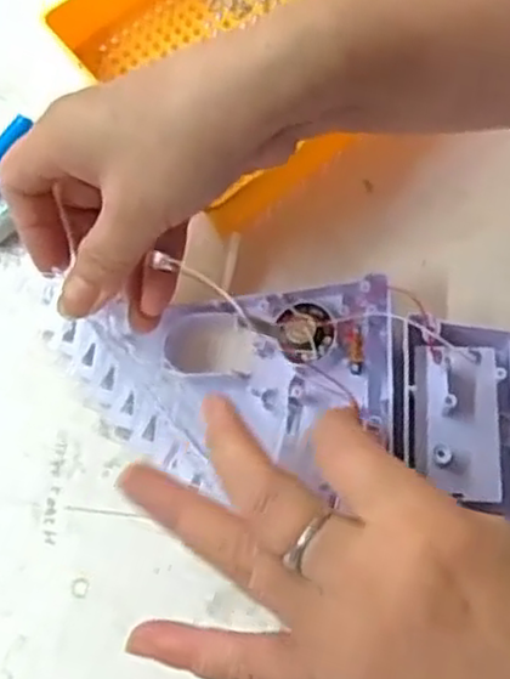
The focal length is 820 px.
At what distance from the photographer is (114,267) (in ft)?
1.063

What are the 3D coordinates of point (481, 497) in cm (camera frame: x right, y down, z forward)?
(8.6, 5.8, 31.9)

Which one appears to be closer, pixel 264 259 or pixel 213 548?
pixel 213 548

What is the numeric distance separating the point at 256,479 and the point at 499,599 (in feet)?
0.266

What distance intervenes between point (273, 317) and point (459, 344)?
0.079m

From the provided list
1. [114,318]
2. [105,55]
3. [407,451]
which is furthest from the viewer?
[105,55]

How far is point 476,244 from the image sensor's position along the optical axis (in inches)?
14.47

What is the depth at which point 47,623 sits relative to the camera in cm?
35.3

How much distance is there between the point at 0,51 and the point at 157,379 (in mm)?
211

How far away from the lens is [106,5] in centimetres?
40.7

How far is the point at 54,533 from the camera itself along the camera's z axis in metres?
0.364

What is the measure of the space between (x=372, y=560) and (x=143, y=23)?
11.59 inches

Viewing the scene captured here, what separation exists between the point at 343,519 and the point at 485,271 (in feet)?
0.481

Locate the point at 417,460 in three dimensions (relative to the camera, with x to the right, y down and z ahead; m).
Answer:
(0.062, 0.045, 0.321)

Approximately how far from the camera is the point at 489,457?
32.4 cm

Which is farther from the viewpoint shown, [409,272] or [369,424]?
[409,272]

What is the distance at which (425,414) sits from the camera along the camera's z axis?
1.072 ft

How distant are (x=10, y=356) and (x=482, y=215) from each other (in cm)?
22.4

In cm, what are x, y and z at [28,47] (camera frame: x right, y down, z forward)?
(-12.2, -15.7, 43.6)

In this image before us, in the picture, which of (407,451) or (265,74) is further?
(407,451)

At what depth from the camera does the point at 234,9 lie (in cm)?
41.2

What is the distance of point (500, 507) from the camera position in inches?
12.56

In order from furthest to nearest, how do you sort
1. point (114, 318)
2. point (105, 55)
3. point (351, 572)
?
point (105, 55) > point (114, 318) > point (351, 572)
